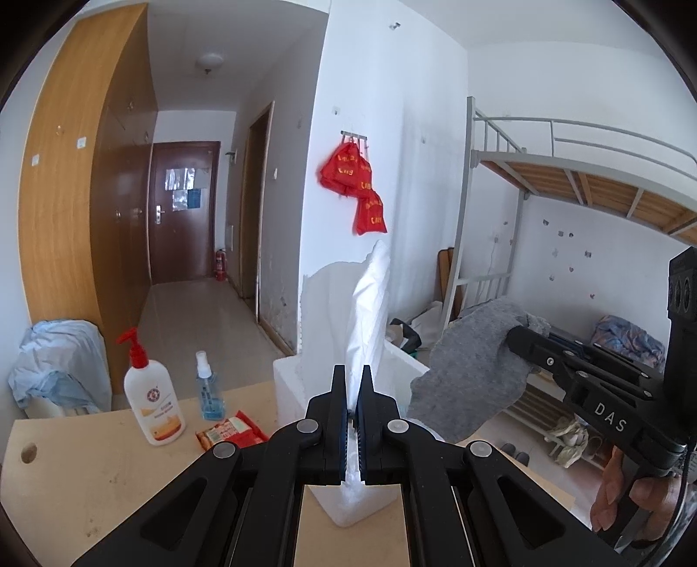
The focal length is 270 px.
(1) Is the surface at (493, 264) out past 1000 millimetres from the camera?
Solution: Yes
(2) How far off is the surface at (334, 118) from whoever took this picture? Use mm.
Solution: 1344
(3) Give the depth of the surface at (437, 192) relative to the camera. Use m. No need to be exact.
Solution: 2.06
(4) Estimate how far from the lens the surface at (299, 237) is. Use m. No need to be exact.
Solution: 1.55
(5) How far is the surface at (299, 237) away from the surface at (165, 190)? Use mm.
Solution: 2790
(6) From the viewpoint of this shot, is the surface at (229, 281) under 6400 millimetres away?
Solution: Yes
